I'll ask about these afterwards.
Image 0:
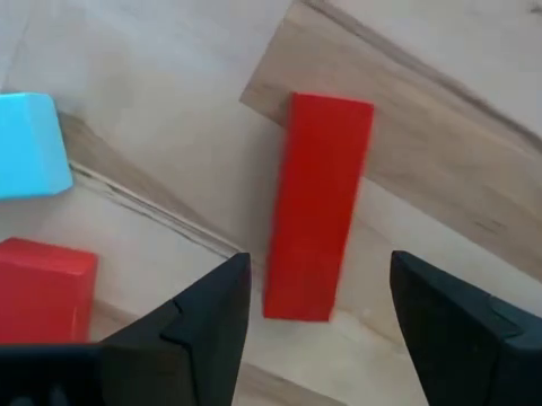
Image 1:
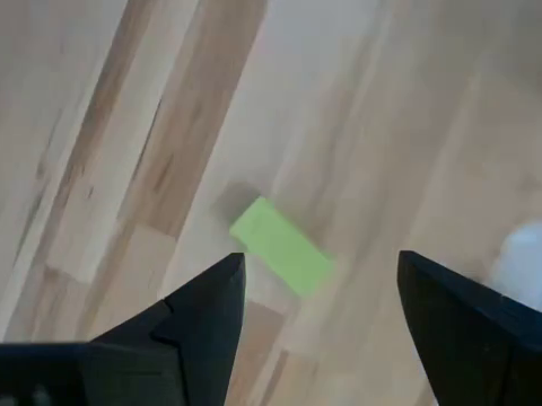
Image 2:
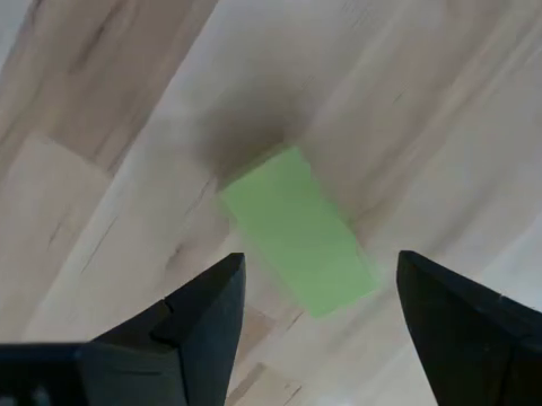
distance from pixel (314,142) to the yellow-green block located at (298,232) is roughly 3.2 centimetres
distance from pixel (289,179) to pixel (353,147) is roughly 2.9 centimetres
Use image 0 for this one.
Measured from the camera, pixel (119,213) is 12.7 centimetres away.
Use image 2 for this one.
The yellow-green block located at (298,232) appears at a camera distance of 12.3 centimetres.
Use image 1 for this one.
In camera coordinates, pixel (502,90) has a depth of 21.9 centimetres.
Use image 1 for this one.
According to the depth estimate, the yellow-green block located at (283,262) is 22.1 centimetres from the camera.
